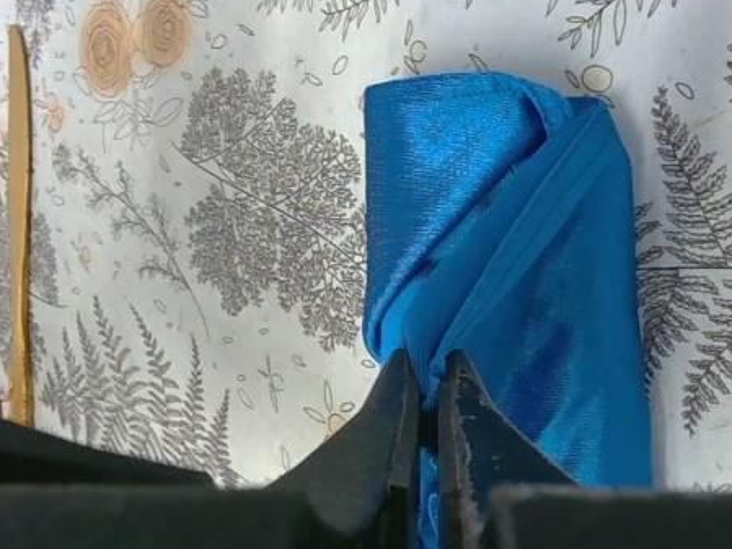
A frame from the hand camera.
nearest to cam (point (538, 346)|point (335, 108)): point (538, 346)
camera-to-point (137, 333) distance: 0.318 m
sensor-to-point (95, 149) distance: 0.321 m
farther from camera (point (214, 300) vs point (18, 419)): point (18, 419)
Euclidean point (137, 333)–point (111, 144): 0.082 m
